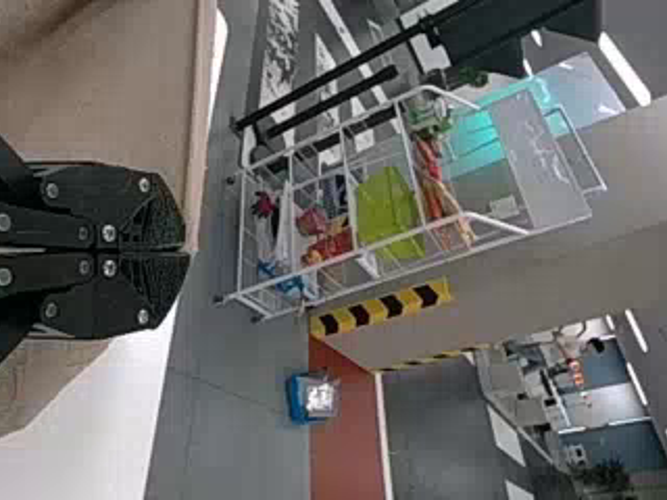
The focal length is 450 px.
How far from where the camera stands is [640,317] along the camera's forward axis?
805.9 cm

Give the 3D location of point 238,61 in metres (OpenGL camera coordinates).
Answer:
(-0.586, 1.165, -2.789)

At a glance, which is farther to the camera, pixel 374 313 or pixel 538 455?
pixel 538 455

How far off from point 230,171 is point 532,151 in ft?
4.662

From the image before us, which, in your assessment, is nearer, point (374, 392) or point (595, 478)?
point (374, 392)

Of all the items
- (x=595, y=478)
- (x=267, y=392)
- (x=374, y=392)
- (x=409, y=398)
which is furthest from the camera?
(x=595, y=478)

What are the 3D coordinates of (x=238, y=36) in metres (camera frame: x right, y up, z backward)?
(-0.612, 1.378, -2.907)

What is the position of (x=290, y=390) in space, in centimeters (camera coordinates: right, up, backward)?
(-19.9, -65.6, -211.1)

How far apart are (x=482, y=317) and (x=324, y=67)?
3023 millimetres

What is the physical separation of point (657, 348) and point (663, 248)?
24.014 ft

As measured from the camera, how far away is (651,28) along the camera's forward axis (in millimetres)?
4382

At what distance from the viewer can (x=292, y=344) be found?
230.5 cm

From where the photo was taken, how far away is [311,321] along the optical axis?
8.266 ft

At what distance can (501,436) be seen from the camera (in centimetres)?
619.8

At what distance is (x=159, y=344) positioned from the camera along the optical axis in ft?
1.771

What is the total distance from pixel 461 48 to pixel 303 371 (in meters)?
1.747

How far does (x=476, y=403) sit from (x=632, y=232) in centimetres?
420.6

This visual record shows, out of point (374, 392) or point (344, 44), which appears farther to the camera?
point (344, 44)

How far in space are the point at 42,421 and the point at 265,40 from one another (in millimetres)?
3381

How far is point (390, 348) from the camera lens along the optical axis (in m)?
2.725

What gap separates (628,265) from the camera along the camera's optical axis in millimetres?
2082

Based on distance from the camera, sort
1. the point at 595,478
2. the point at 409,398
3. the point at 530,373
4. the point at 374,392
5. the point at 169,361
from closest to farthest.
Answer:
the point at 169,361 < the point at 374,392 < the point at 409,398 < the point at 530,373 < the point at 595,478

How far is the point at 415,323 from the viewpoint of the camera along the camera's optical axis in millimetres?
2484
